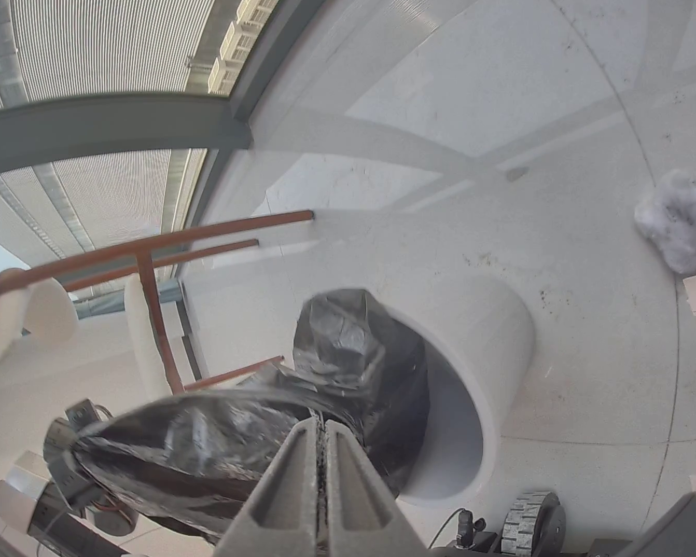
[INFO] deeper of the spot at pixel (187,63) and the spot at pixel (219,168): the spot at pixel (219,168)
[INFO] distance from camera to the spot at pixel (300,176): 64.0 cm
[INFO] the spot at pixel (300,49) distance to camera: 53.4 cm
[INFO] depth of the spot at pixel (141,295): 39.8 cm
[INFO] measured depth of the spot at pixel (544,307): 31.6 cm
